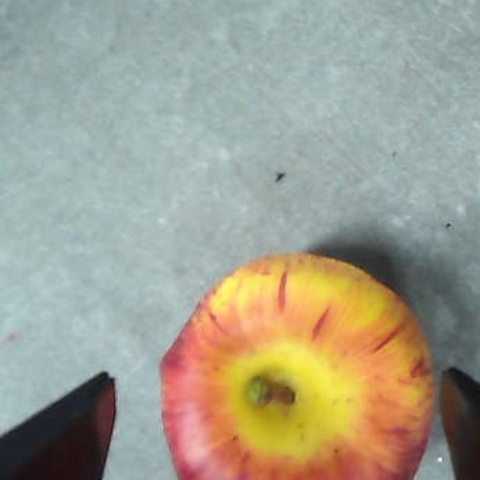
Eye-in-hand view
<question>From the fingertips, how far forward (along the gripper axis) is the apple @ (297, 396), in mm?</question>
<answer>17 mm</answer>
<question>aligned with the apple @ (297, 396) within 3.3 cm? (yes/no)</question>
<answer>yes</answer>
